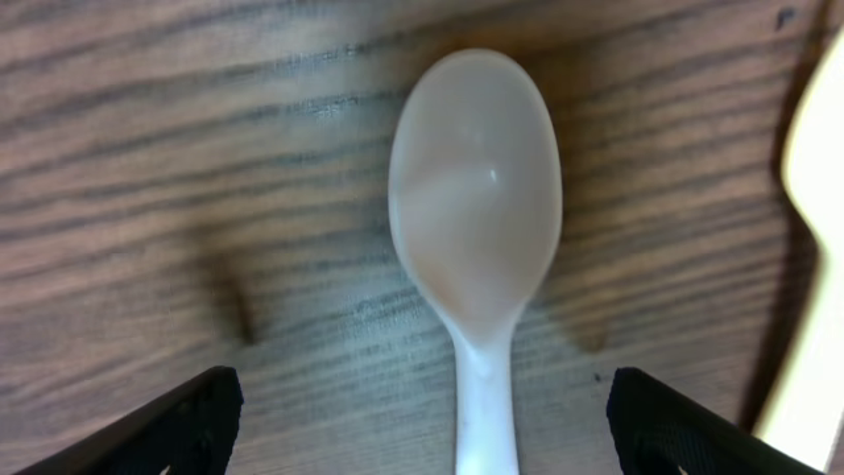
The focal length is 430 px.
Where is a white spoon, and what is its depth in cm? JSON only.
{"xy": [476, 186], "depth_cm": 8.0}
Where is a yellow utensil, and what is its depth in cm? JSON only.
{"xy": [798, 424], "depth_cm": 10.6}
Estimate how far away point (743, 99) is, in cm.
8.0
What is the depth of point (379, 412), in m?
0.12
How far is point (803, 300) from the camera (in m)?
0.10
